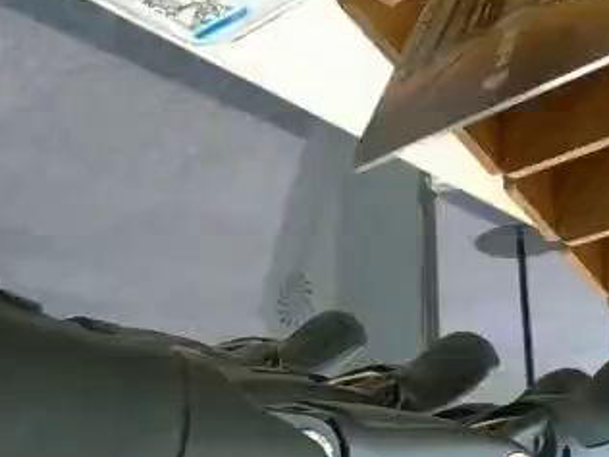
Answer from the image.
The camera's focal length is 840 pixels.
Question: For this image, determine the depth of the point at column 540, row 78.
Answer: About 104 mm.

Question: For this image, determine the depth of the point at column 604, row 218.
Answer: About 192 mm.

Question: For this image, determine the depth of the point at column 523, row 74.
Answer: About 108 mm.

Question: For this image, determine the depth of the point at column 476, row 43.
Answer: About 127 mm.

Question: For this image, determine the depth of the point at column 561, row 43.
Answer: About 106 mm.

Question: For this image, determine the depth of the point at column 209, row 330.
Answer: About 3698 mm.

